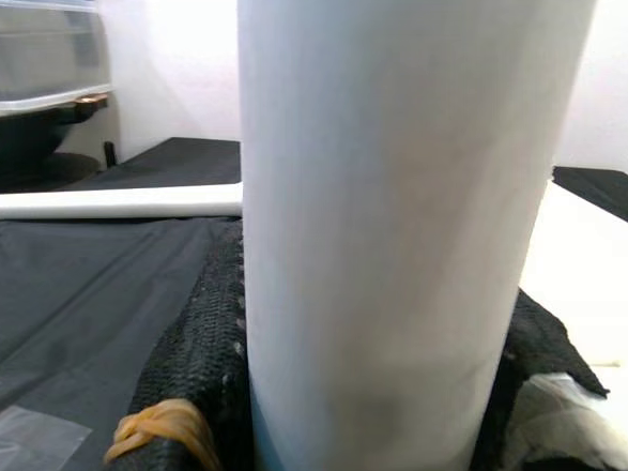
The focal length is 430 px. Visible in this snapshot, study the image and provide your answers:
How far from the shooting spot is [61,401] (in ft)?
0.76

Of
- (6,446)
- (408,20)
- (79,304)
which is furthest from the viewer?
(79,304)

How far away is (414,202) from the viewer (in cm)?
5.7

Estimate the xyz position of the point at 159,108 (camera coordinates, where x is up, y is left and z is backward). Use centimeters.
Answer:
(24.3, 29.6, -82.5)

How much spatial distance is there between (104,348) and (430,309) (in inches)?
10.23

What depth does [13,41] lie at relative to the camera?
57.0 cm

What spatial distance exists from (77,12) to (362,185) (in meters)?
0.81

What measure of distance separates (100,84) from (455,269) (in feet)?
2.83

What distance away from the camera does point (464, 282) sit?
2.46 inches

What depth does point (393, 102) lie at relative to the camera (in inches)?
2.05

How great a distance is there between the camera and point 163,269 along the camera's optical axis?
0.35 metres

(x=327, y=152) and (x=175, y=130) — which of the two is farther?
(x=175, y=130)

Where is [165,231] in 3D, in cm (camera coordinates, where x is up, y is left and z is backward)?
(0.3, 14.1, -40.8)

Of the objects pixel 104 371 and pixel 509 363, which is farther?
pixel 104 371

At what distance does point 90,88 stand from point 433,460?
2.778 feet

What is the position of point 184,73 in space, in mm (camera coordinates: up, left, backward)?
(299, 239, -793)

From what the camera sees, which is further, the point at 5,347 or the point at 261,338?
the point at 5,347

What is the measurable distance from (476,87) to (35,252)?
1.333ft

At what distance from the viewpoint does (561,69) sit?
54 millimetres

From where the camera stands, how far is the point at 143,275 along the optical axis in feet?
1.12

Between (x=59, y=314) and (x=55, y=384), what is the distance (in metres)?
0.07

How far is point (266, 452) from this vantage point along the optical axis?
0.06 meters

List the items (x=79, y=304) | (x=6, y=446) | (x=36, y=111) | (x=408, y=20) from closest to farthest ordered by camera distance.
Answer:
1. (x=408, y=20)
2. (x=6, y=446)
3. (x=79, y=304)
4. (x=36, y=111)
